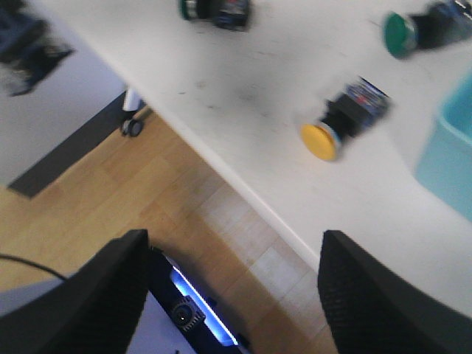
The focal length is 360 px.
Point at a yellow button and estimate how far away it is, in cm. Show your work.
Position in the image: (320, 143)
Edges: (303, 125), (335, 158)
Size in pixels = √((335 − 303)² + (158 − 125)²) = 46 px
Physical size ≈ 4.1 cm
Distance from the camera = focal length × physical size / size in pixels = 360 × 4.1 / 46 = 32.1 cm
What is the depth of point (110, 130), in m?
1.218
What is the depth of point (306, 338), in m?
0.942
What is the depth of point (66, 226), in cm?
115.0
